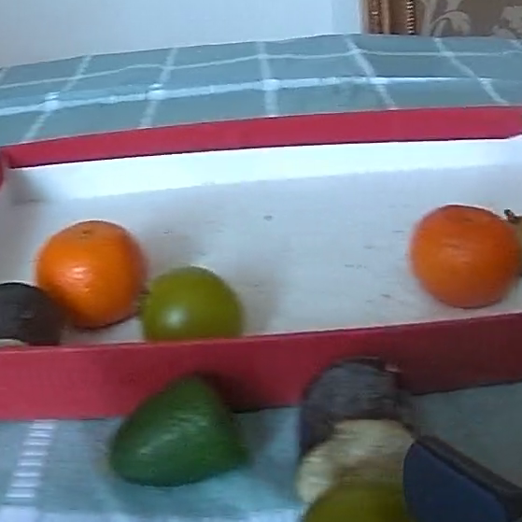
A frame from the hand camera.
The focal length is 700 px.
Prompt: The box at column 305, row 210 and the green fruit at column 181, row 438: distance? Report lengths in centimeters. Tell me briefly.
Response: Straight line: 17.9 cm.

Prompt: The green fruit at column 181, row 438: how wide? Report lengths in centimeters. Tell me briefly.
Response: Around 3.8 cm across.

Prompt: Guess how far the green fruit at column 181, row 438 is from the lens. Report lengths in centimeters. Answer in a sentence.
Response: It's about 18.9 cm away.

